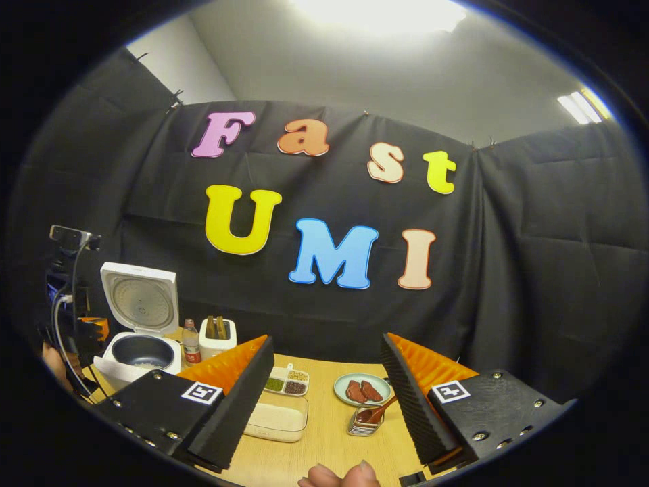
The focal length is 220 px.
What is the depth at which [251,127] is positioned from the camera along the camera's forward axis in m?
0.868

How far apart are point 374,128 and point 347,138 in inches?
7.32

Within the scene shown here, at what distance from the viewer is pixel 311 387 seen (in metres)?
0.576

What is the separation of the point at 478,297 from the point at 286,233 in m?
0.941

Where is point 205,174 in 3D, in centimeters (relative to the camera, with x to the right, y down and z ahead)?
(-53.3, -35.6, 82.5)

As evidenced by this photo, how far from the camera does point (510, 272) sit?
70.9cm

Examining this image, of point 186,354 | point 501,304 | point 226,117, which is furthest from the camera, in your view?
point 226,117

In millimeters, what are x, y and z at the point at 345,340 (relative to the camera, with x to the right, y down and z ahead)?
(95, 493, 882)

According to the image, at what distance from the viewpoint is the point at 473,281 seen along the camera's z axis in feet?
2.878

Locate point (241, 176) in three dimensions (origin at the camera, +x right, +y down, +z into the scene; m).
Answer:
(-0.361, -0.328, 0.850)

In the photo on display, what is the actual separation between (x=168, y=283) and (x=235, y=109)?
39.25 inches

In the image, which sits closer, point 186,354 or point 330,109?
point 186,354

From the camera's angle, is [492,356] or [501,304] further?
[501,304]

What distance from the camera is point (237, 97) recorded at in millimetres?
2038

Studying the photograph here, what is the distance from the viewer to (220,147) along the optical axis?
837mm

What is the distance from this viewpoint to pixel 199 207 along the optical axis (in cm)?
82.3

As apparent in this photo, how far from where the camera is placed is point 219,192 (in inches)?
32.64

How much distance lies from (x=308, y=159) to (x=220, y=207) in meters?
0.448

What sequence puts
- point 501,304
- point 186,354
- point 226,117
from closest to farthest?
point 186,354, point 501,304, point 226,117

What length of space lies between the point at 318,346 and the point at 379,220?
2.262 feet

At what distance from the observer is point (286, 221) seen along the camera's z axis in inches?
34.35

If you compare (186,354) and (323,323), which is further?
(323,323)

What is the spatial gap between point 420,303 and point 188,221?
1136 millimetres
